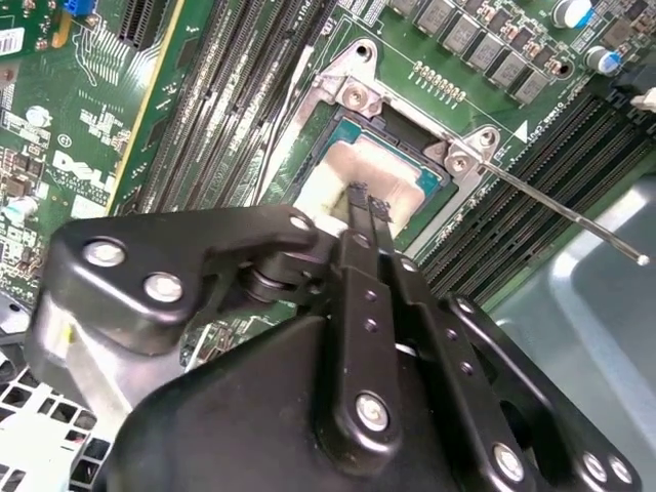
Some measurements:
Measured in 3D, the distance from the spot at (x=476, y=56) to the spot at (x=572, y=176) is 64 mm.
Measured from the camera, the spot at (x=476, y=56) is 133 mm away.
Seen from the camera, the spot at (x=620, y=280) lies at a depth of 154 mm.
From the viewpoint of this photo, the spot at (x=227, y=189) is 165 mm away.
